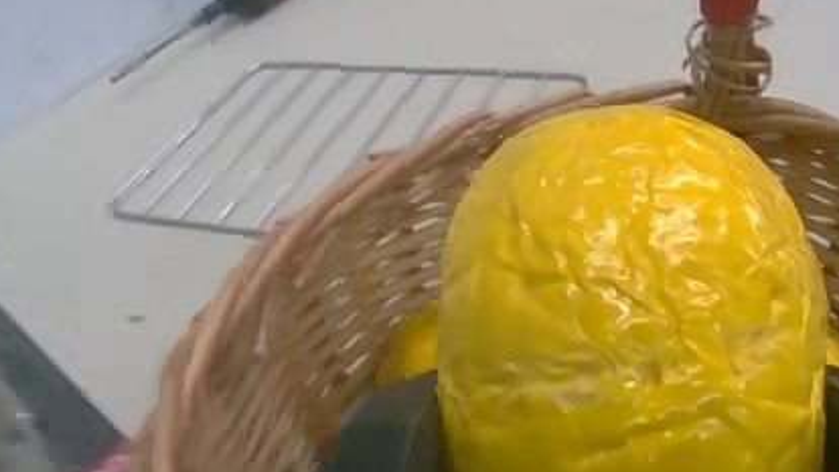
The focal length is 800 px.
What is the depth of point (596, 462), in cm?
7.7
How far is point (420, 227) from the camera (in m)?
0.248
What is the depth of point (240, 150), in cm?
48.2
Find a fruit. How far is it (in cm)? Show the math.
Position in the image: (637, 306)
Opposite edges: (442, 405), (819, 405)
Size in pixels = 819 - 442 = 377 px
True size: about 4.0 cm
Depth = focal length * true size / size in pixels = 800 * 4.0 / 377 = 8.5 cm
